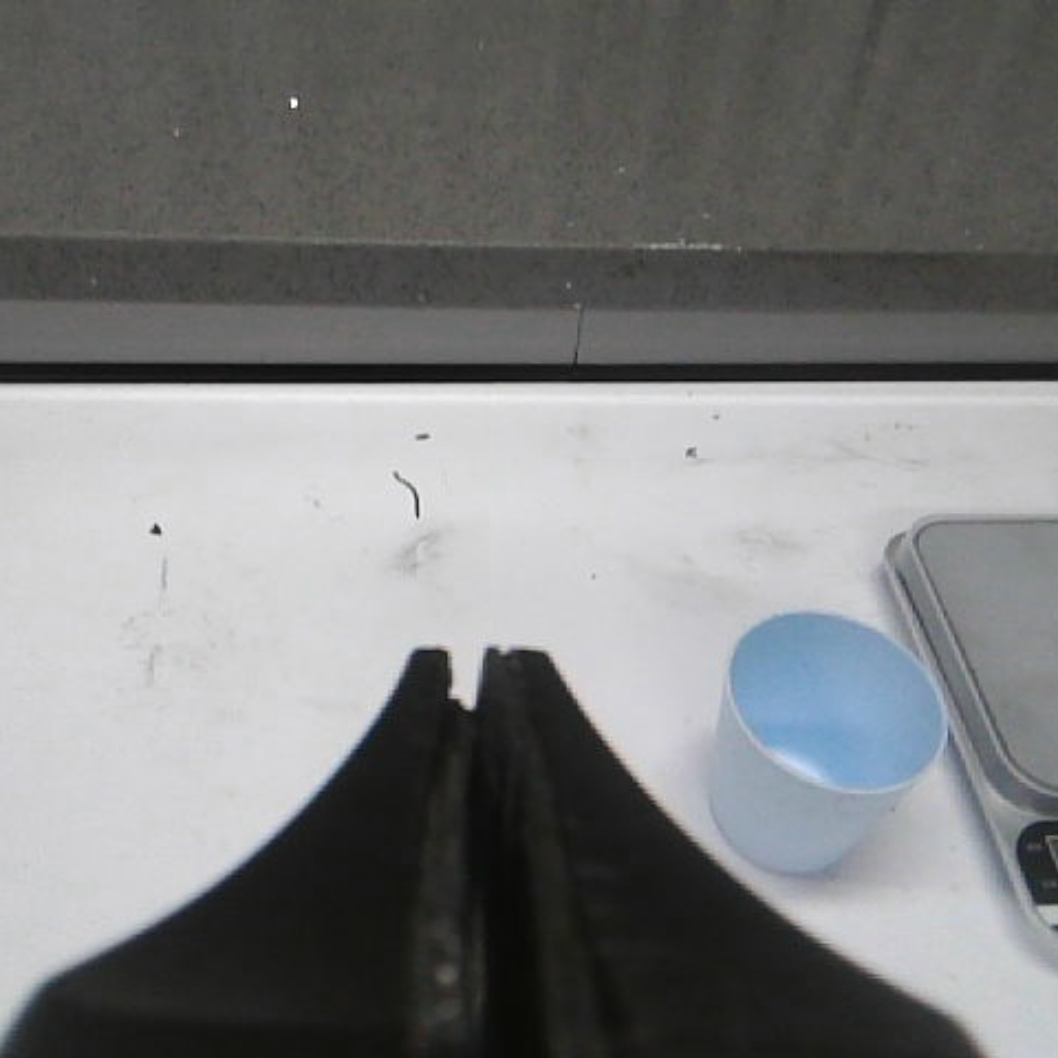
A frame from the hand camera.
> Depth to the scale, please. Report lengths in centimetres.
46.6 cm
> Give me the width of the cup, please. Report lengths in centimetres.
9.9 cm
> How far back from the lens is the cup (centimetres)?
44.1 cm
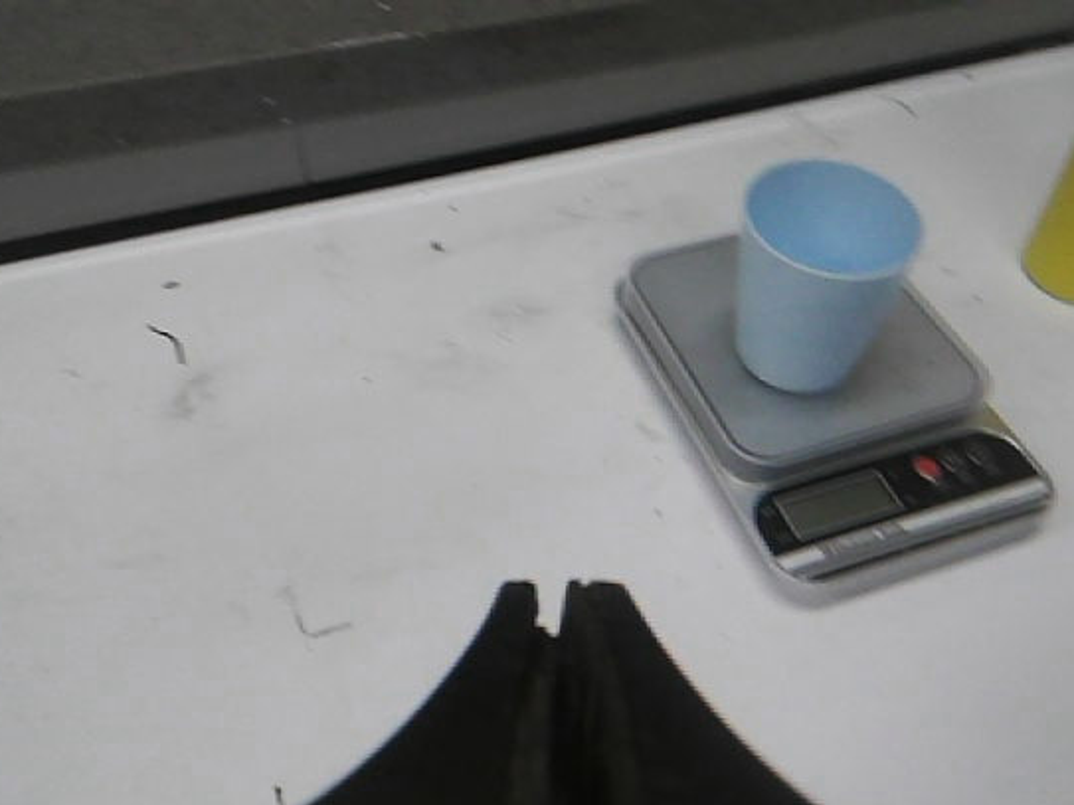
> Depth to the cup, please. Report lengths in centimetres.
45.0 cm
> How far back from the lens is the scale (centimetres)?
44.4 cm
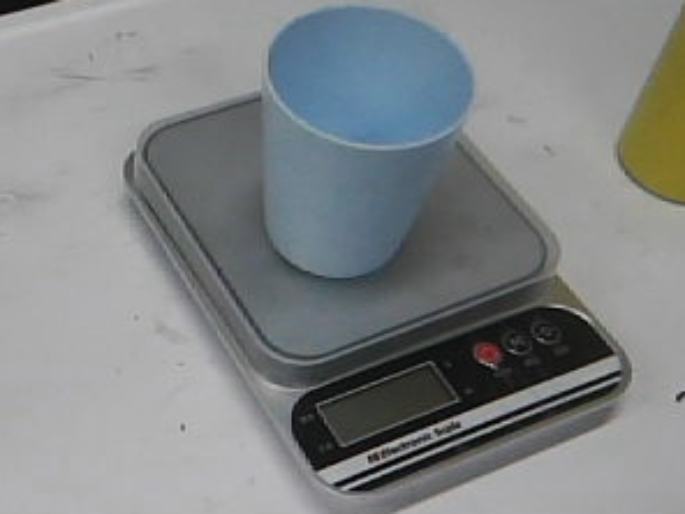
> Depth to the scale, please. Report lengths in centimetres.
44.7 cm
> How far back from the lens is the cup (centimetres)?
44.3 cm
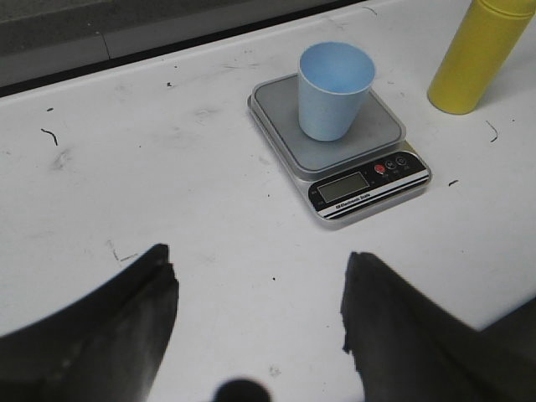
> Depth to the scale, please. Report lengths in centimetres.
44.6 cm
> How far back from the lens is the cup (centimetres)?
43.9 cm
